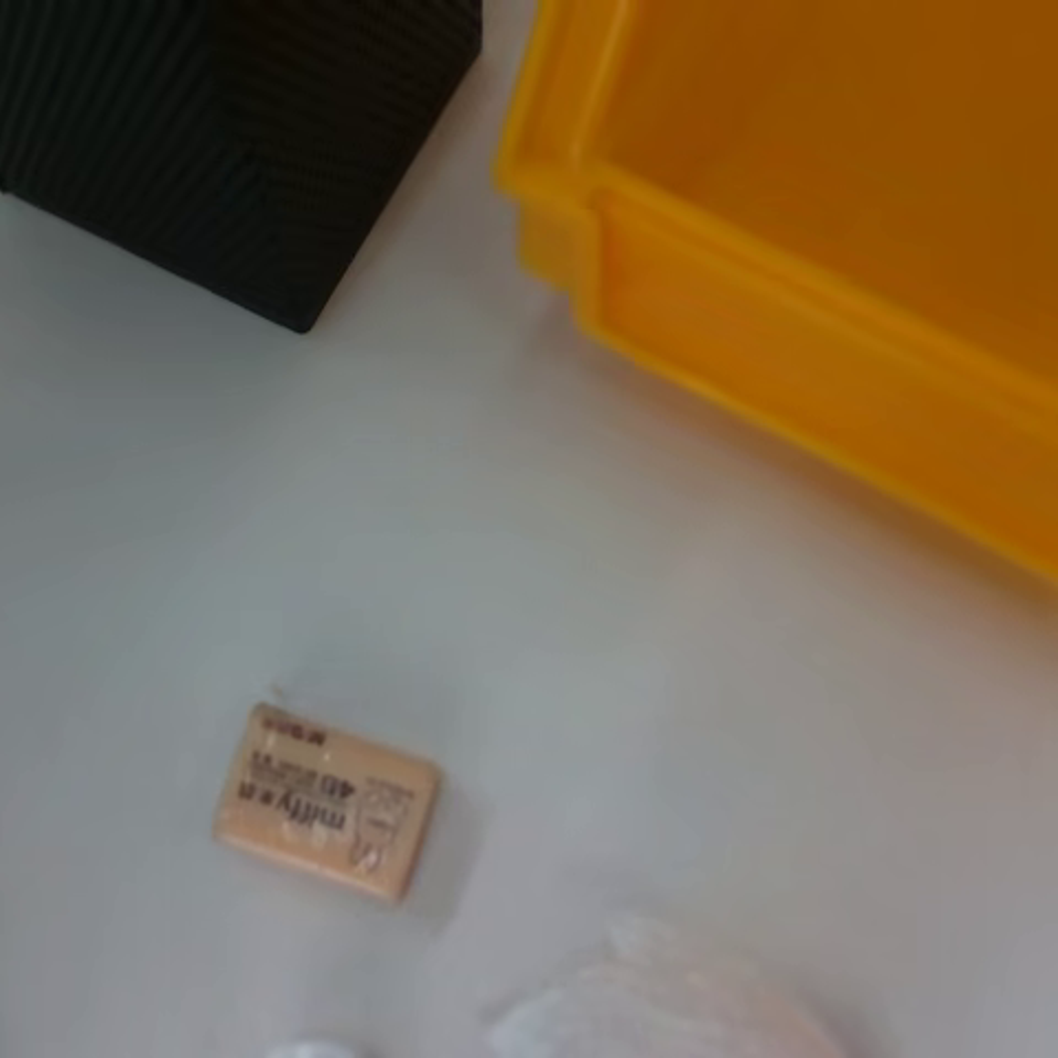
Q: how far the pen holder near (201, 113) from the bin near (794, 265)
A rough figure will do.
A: 87 millimeters.
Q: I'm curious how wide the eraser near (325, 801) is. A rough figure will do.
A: 22 millimeters.
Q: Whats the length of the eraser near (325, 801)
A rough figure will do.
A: 33 millimeters.
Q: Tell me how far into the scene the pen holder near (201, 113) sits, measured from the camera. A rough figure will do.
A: 197 millimeters.
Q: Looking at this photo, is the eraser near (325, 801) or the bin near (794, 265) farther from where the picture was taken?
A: The eraser.
